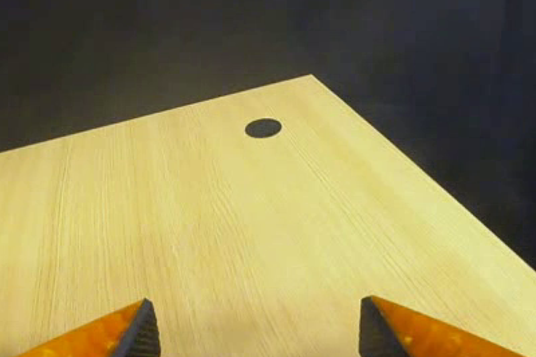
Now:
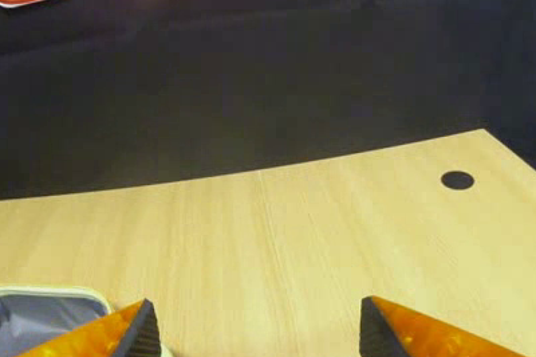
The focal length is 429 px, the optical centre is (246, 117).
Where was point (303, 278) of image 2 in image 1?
[75, 239]
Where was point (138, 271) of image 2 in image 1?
out of view
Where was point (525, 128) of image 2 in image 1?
[357, 70]
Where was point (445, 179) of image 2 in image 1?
[250, 128]
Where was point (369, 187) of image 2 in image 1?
[164, 143]
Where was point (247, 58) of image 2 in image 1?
[21, 24]
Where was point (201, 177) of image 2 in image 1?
[13, 149]
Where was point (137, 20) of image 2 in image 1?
out of view
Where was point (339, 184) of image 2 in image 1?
[135, 143]
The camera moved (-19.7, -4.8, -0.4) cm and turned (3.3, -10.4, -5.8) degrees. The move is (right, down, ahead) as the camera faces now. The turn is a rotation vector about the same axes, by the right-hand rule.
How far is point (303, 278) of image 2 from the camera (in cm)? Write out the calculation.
Same point in image 1: (75, 239)
Lens distortion: too large to triangulate
Depth ≈ 47.4 cm
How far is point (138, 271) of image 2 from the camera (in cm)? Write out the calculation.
Same point in image 1: out of view, so can't triangulate
Depth ≈ 51.7 cm
